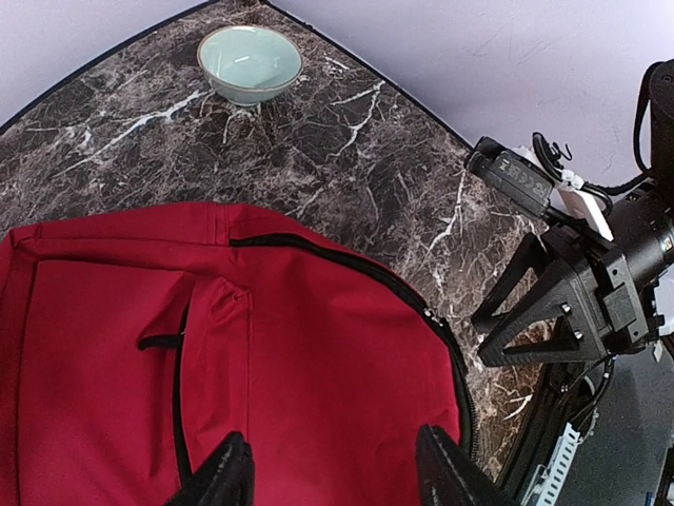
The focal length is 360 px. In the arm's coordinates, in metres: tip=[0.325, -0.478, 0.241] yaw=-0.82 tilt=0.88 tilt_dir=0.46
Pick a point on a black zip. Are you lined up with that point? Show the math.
Black zip: at (300, 245)
Spot straight below the gripper: (257, 418)
Gap right in the image ≈ 0.022 m
Gap up in the image ≈ 0.127 m
Image right, in the arm's axes = (cos(yaw), sin(yaw)) = (cos(-0.82), sin(-0.82)) = (0.682, -0.731)
Image up, in the arm's axes = (-sin(yaw), cos(yaw)) = (0.731, 0.682)
Move = gap right × image right + gap up × image up = 0.022 × (0.682, -0.731) + 0.127 × (0.731, 0.682) = (0.108, 0.071) m
New position = tip + move = (0.325, -0.478) + (0.108, 0.071) = (0.433, -0.407) m
Distance to move = √(0.108² + 0.071²) = 0.129 m
Lined up (within 0.02 m)? 0.129 ≥ 0.02, so no
